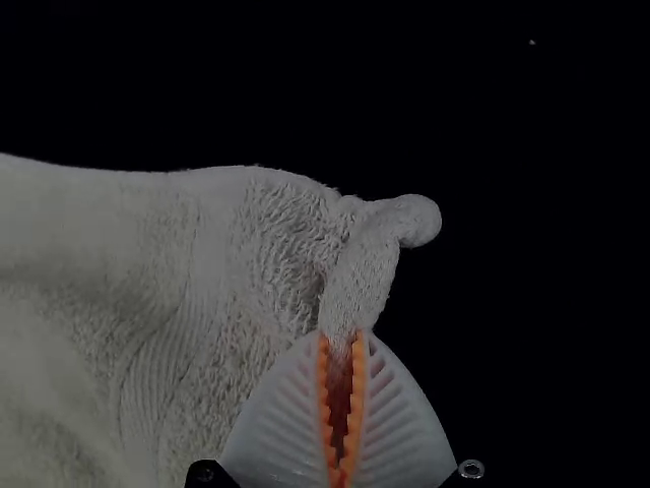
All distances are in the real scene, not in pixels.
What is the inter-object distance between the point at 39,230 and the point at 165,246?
49 millimetres

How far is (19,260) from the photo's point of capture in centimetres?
16.2

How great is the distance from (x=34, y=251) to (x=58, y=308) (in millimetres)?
22

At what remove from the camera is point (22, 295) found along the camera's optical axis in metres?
0.162

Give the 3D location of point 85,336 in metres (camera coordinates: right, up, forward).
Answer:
(-0.077, -0.025, 0.158)

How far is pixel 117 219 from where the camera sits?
163mm

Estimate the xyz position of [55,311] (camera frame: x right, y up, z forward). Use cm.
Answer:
(-8.9, -1.8, 16.0)

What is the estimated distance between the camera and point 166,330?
15.5cm

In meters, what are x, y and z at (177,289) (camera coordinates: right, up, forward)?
(-0.045, -0.010, 0.157)

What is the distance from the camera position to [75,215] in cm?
16.5

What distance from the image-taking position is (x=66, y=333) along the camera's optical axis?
0.159 m

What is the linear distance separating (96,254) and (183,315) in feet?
0.116

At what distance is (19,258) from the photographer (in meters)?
0.162

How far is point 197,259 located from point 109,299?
31 mm

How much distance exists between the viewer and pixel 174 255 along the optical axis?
159 millimetres

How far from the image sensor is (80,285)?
159 millimetres

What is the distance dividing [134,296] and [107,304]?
0.034ft
